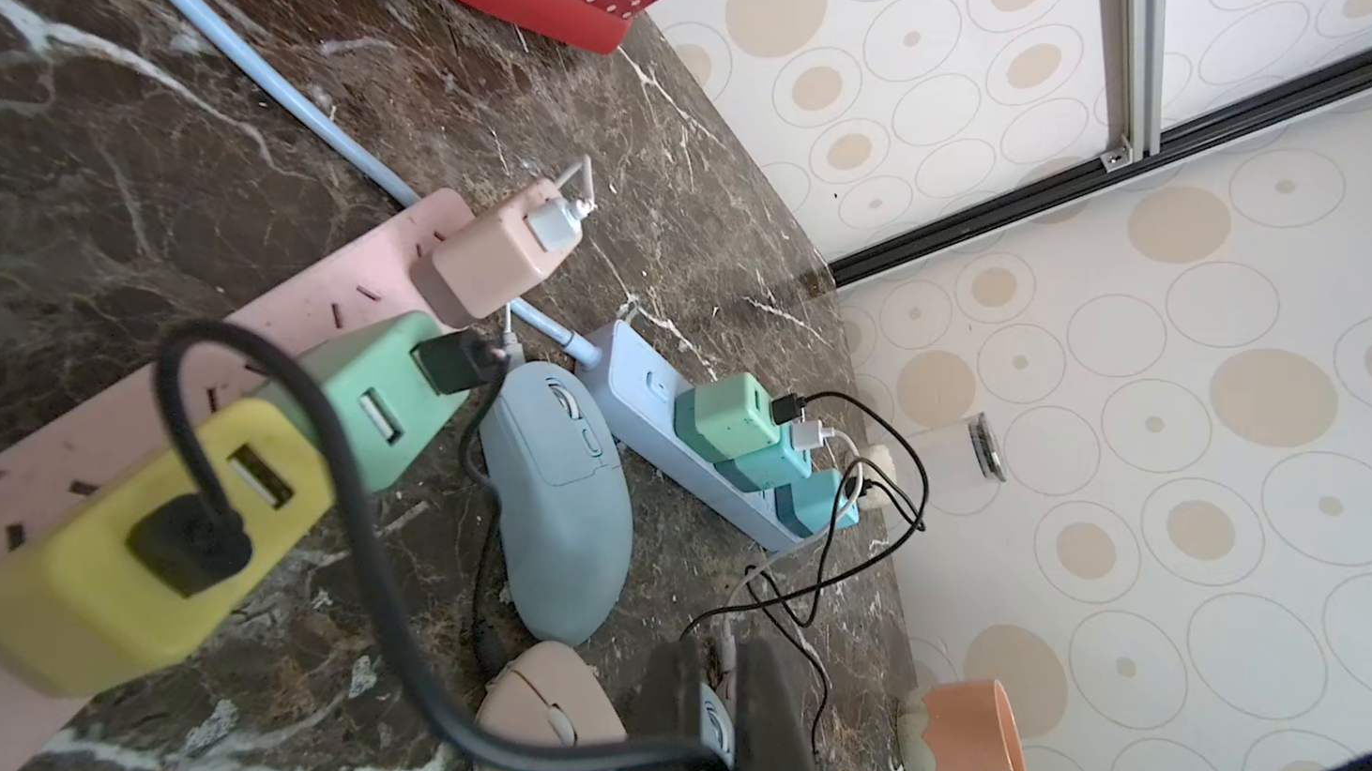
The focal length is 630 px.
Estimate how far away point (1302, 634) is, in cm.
60.6
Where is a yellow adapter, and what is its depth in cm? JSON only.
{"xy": [82, 619], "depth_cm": 9.3}
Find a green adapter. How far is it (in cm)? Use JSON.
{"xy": [388, 404], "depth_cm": 14.2}
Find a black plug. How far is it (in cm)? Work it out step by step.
Pixel: (194, 545)
Edge pixels: (166, 503), (217, 582)
Size in pixels = sqrt((217 - 166)^2 + (582 - 503)^2) = 94 px
Real size: about 1.3 cm
Distance = focal length * real size / size in pixels = 630 * 1.3 / 94 = 8.7 cm
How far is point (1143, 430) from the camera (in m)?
0.73
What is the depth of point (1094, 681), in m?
0.67
